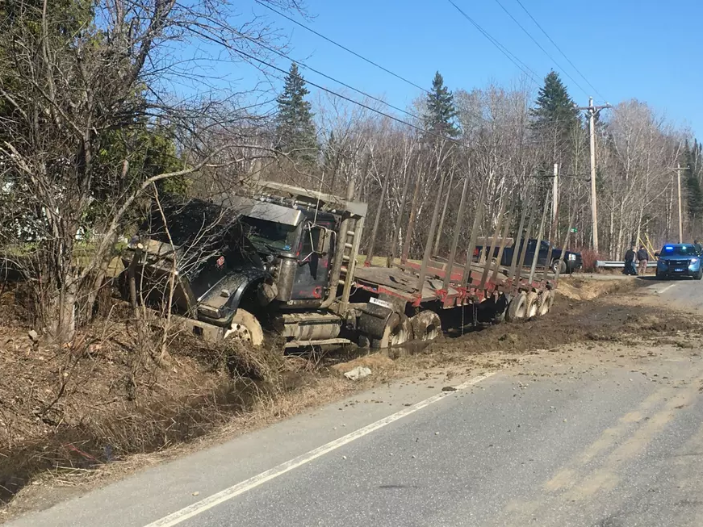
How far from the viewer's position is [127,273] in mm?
10027

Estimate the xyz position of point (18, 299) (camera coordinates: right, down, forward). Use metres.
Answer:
(-4.92, 0.53, 9.75)

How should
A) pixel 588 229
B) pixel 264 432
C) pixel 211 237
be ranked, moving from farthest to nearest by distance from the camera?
pixel 588 229 → pixel 211 237 → pixel 264 432

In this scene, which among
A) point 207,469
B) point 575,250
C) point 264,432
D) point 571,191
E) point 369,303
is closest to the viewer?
point 207,469

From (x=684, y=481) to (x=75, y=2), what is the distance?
8.84 m

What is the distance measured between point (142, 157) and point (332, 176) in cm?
539

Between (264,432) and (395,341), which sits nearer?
(264,432)

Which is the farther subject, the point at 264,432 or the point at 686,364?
the point at 686,364

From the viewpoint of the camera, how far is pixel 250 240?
34.6 ft

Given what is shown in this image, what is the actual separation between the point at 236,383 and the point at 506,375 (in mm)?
3894

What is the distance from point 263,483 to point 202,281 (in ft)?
17.0

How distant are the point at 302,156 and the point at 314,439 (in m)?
4.80

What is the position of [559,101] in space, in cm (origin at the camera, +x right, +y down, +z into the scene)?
(2226, -1734, 7013)

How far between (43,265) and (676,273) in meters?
30.6

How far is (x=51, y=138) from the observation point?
26.0 ft

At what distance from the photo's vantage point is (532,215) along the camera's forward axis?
1710cm

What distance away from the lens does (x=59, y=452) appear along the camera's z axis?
257 inches

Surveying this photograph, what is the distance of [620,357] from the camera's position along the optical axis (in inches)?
427

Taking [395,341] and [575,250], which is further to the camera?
[575,250]

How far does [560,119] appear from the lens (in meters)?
64.5

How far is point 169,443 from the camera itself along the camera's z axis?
6839mm

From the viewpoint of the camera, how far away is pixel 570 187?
158ft

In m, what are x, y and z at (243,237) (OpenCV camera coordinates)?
(-1.70, -0.41, 10.36)
